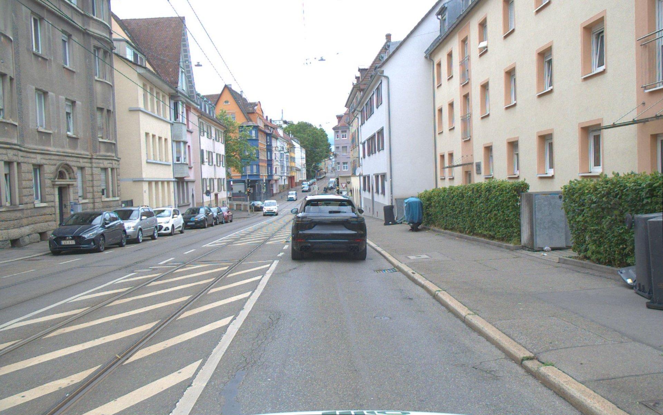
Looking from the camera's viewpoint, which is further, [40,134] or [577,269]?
[40,134]

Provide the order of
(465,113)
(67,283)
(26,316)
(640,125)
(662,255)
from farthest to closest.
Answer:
(465,113) > (640,125) > (67,283) > (26,316) > (662,255)

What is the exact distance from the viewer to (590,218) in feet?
32.0

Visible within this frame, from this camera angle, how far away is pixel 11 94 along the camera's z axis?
73.4 feet

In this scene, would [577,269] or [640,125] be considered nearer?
[577,269]

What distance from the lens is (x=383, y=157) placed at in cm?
3687

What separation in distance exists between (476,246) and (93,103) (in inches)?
948

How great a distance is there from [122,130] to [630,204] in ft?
116

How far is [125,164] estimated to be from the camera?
125ft

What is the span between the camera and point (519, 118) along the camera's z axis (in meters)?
20.5

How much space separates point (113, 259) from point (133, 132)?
2252cm

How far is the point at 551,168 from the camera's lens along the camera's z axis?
18.7 m

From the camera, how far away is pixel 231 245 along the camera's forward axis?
21.2 m

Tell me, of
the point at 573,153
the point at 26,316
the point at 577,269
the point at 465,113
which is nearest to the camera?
the point at 26,316

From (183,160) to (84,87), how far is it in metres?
18.1

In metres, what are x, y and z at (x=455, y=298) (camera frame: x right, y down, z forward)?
(1.71, 1.30, 8.02)

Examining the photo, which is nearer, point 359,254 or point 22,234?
point 359,254

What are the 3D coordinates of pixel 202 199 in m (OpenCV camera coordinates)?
(-14.03, -0.48, 58.19)

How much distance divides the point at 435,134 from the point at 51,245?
22003 mm

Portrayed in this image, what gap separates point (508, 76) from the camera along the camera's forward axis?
71.6ft

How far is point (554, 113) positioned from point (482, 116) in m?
7.50

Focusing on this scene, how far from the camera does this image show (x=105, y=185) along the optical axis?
31.9 metres

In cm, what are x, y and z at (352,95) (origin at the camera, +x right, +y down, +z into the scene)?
(167, -1135, 6127)
